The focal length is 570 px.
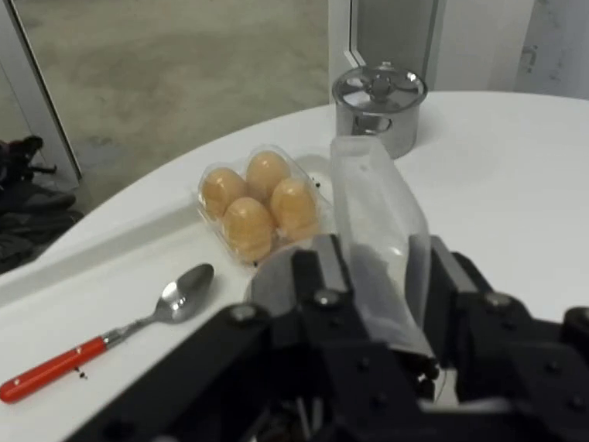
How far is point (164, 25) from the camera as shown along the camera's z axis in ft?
8.74

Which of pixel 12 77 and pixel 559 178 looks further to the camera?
pixel 12 77

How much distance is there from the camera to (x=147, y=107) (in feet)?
7.12

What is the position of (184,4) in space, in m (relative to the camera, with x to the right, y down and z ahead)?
(-0.554, -1.091, 2.821)

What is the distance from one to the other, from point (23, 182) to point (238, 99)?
872mm

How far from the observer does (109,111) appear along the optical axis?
2169 mm

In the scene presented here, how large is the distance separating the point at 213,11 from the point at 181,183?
7.747 feet

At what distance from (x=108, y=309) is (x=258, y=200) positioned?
6.37 inches

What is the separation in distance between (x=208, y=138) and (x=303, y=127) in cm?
137.5

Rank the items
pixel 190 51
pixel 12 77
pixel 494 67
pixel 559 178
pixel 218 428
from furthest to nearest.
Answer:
pixel 190 51
pixel 12 77
pixel 494 67
pixel 559 178
pixel 218 428

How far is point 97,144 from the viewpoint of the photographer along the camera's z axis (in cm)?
201.2

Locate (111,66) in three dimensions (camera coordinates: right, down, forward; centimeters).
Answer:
(-79.5, -66.8, 242.1)

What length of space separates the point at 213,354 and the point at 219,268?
0.41 meters

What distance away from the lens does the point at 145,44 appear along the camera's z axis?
2.54 metres

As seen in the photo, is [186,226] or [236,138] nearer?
[186,226]

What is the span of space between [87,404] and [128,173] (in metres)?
1.53

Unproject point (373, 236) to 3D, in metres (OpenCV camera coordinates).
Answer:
(0.023, 0.004, 0.165)

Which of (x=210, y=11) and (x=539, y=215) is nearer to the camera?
(x=539, y=215)

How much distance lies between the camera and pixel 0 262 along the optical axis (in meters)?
1.52

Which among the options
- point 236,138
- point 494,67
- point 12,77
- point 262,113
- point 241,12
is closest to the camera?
point 236,138

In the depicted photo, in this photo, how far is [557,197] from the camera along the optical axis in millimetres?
559

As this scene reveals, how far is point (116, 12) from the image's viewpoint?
2806 millimetres

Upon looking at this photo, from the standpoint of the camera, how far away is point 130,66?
2.41 metres
